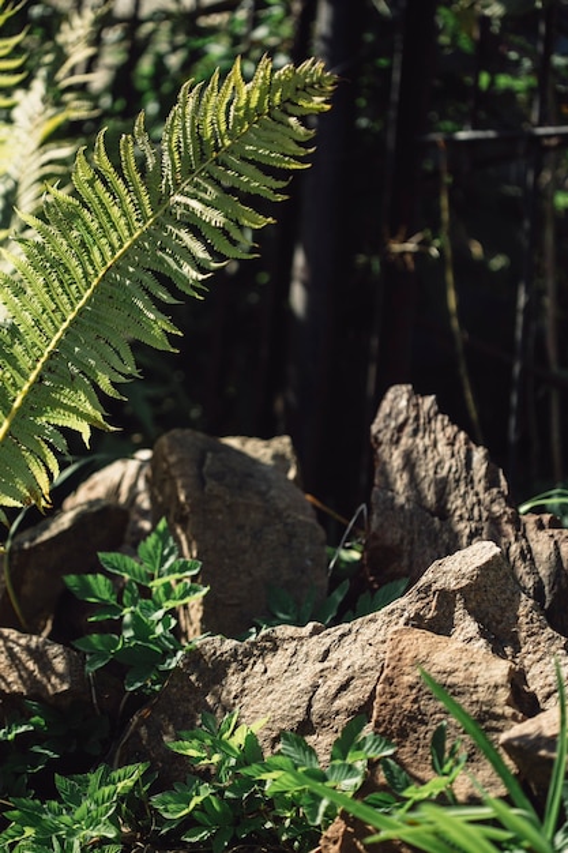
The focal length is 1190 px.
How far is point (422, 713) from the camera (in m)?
1.80
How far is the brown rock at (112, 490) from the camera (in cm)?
310.7
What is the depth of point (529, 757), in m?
1.61
